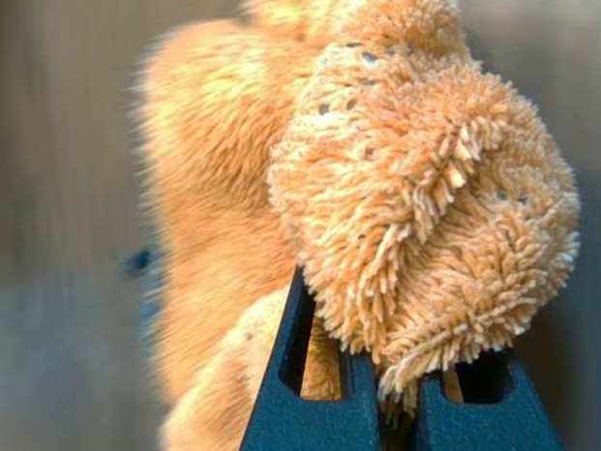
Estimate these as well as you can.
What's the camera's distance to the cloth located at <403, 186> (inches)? 3.4in
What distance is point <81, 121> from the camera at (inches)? 9.1in
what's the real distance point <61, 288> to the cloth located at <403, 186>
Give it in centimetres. 21.6cm
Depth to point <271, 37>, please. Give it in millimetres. 126mm
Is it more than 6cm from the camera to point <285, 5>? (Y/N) Y
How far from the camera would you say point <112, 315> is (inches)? 9.6in
